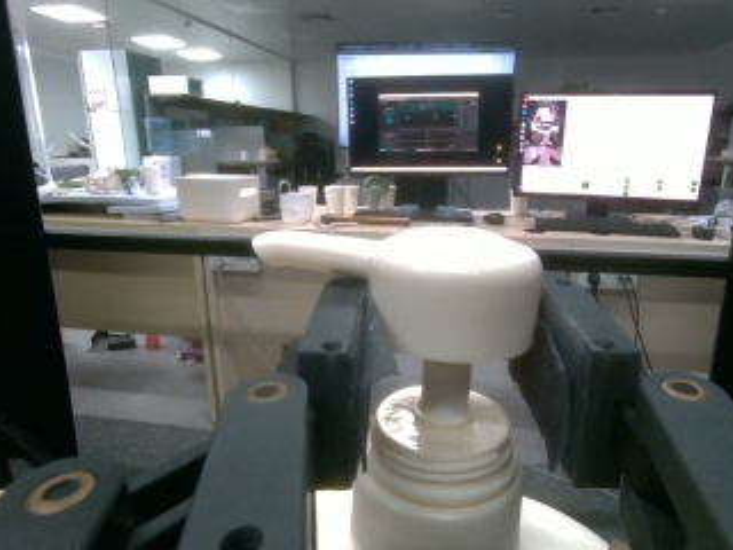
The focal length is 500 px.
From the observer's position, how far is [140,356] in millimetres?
2487

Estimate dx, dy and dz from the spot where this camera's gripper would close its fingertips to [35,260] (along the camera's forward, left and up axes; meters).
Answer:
(1.156, 0.821, 0.043)

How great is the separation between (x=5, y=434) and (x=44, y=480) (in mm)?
1687

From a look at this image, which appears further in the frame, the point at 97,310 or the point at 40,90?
the point at 40,90

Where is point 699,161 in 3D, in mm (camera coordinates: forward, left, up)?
(1543, -1090, 371)

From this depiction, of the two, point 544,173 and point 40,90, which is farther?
point 40,90

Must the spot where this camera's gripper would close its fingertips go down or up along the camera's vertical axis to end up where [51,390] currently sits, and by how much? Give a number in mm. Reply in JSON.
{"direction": "down", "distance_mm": 304}

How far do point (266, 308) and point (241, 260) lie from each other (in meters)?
0.188

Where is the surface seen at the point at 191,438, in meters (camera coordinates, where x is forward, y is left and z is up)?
(1.794, 0.612, -0.576)

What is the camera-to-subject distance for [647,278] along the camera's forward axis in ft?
4.709

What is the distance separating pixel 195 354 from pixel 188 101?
11.332 feet

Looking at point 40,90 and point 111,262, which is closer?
point 111,262

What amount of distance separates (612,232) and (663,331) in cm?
34.1

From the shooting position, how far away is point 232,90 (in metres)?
4.584

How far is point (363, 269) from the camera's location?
96 millimetres

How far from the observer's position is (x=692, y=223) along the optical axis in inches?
63.62

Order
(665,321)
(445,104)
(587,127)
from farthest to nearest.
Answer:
(445,104)
(587,127)
(665,321)

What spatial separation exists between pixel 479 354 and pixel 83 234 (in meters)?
1.316

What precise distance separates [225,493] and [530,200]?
1.841 metres

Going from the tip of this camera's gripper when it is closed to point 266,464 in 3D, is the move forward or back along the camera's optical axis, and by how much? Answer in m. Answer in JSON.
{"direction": "back", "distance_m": 0.054}

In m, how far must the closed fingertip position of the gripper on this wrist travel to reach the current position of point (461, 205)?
1.959

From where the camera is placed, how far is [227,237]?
1.159 m

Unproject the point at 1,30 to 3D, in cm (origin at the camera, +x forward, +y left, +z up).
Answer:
(115.4, 80.3, 53.9)

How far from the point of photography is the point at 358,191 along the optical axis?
1.981m

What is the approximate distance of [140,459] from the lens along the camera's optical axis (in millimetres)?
1690

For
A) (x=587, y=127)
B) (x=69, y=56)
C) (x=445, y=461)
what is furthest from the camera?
(x=69, y=56)

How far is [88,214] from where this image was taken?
1.849 meters
